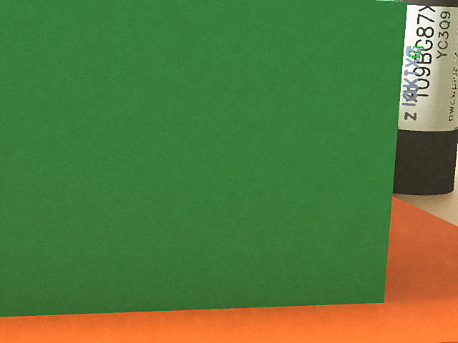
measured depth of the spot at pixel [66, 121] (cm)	37.3
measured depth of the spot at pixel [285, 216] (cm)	40.2
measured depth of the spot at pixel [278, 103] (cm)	39.3
